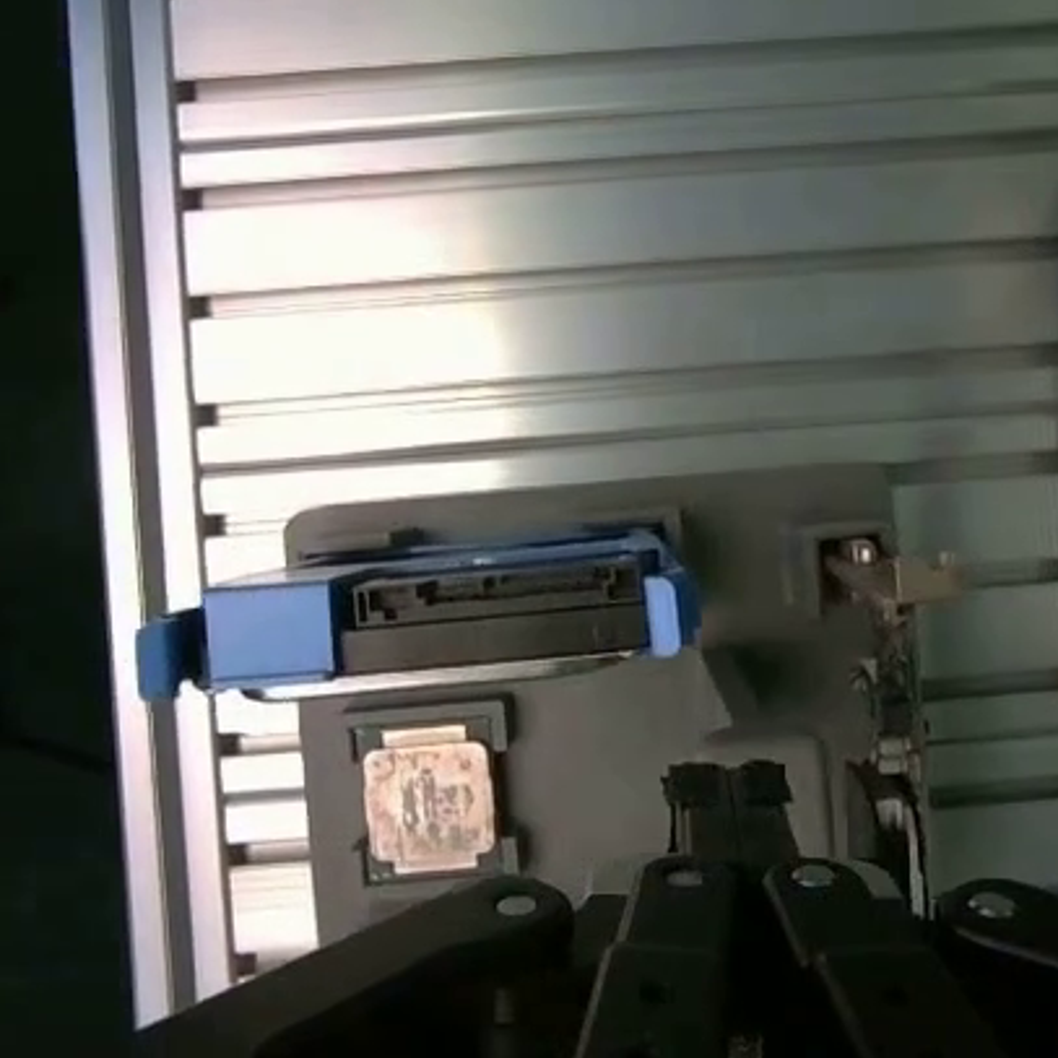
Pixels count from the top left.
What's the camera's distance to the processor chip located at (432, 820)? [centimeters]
34.9 cm
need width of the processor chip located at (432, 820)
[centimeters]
4.4 cm
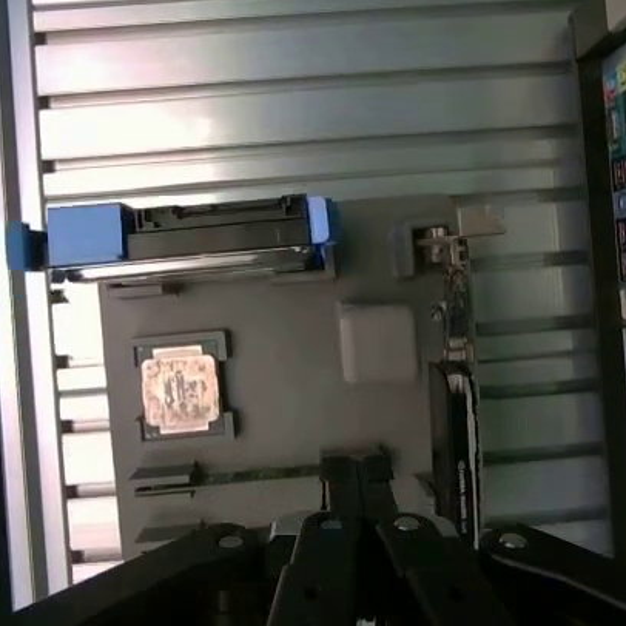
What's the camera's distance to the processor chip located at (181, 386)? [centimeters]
34.9 cm
